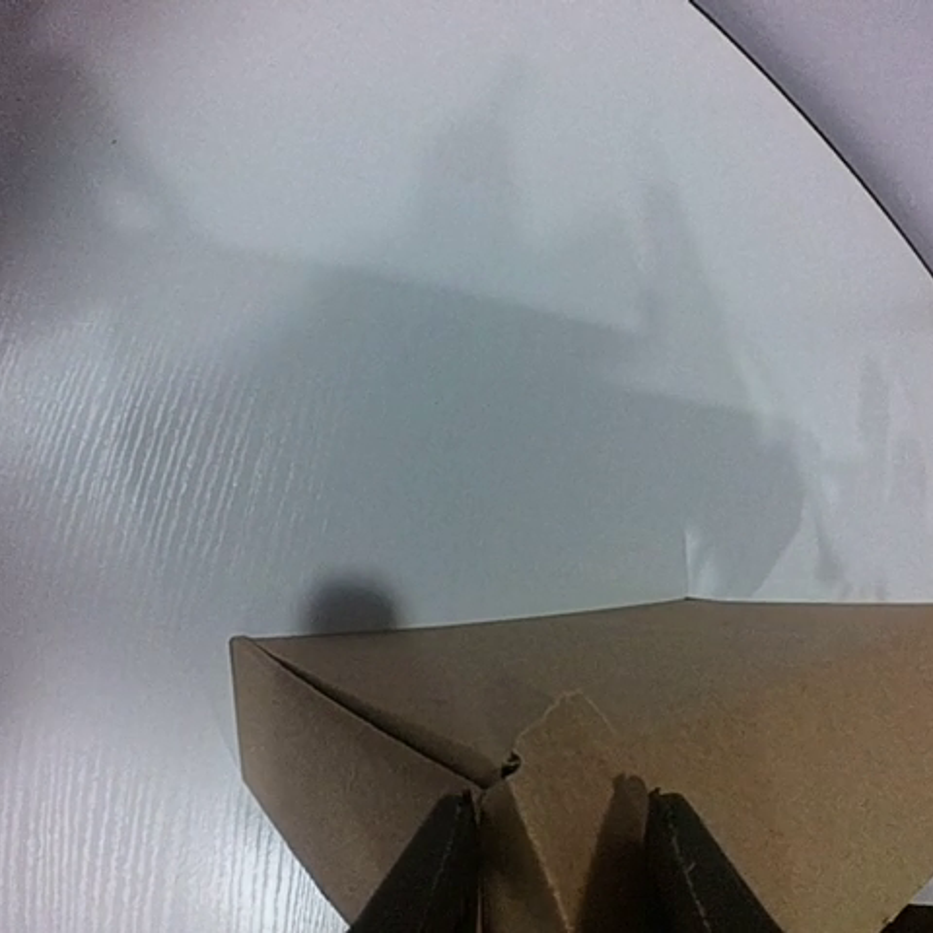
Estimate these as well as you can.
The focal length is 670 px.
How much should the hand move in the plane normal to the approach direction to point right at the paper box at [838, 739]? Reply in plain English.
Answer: Aligning the claw with the paper box at [838, 739] in the gripper's own frame takes 66mm right and 22mm down.
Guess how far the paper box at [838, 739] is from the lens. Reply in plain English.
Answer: Measured from the camera, the paper box is 132mm away.
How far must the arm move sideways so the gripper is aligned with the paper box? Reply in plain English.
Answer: The horizontal offset in the image from the tool tip to the paper box is 66mm right.
